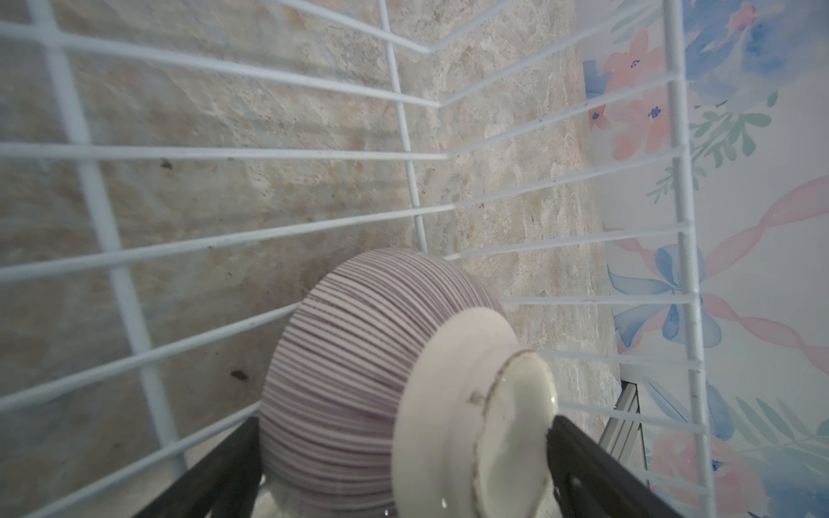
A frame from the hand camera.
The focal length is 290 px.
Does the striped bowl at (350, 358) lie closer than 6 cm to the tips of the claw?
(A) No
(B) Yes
B
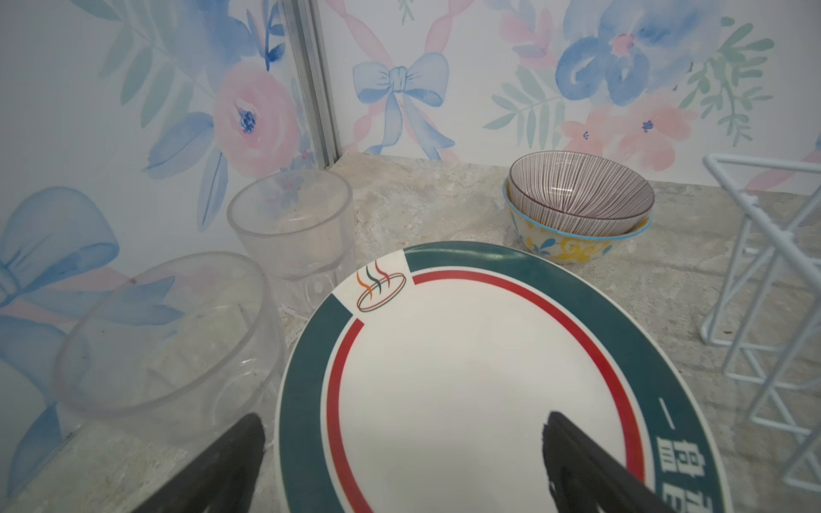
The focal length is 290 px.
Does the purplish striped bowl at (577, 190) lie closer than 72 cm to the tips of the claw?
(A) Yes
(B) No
A
